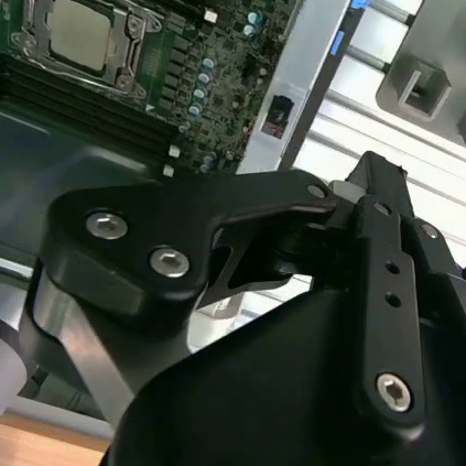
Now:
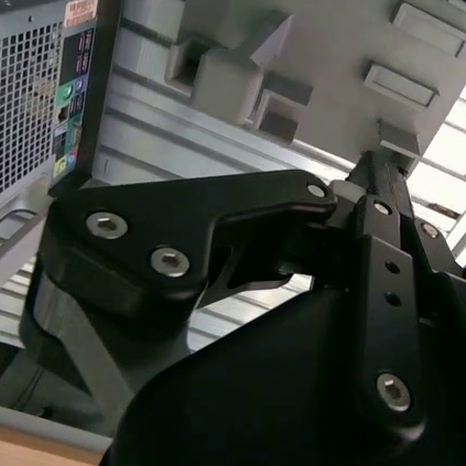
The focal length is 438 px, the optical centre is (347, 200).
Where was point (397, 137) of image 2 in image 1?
out of view
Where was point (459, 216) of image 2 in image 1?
out of view
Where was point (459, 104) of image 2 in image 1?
out of view
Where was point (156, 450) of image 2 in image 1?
on the gripper
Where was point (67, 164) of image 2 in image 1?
hidden
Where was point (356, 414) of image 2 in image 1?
on the gripper
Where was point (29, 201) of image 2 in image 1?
hidden
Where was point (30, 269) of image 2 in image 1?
hidden
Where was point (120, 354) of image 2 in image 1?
on the gripper
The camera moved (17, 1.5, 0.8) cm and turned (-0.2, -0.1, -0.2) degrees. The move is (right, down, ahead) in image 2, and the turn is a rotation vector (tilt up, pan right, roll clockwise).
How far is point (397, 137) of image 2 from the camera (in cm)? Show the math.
In image 1: out of view, so can't triangulate
Depth ≈ 34.4 cm
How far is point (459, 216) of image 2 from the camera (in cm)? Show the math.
In image 1: out of view, so can't triangulate
Depth ≈ 42.0 cm
